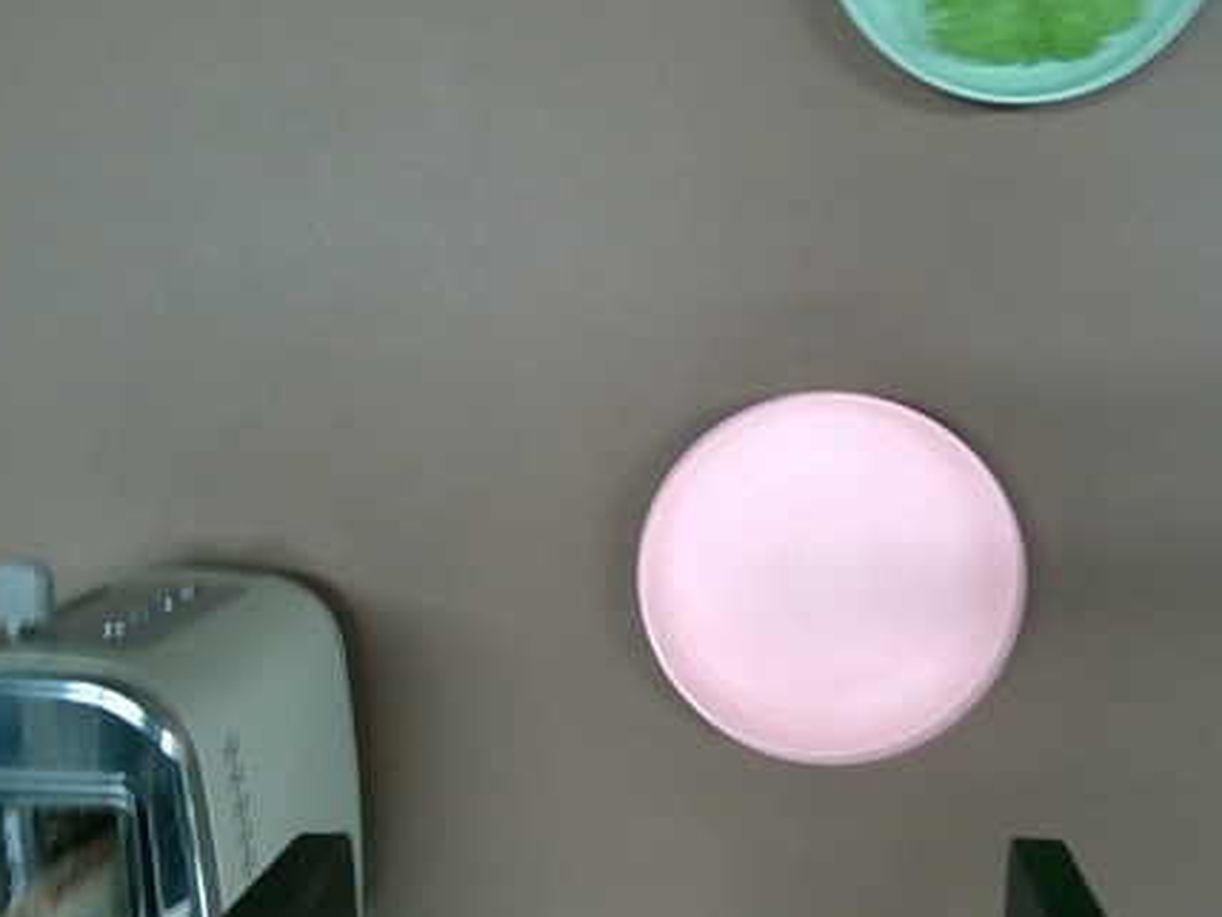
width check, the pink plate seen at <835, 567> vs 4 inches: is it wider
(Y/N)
Y

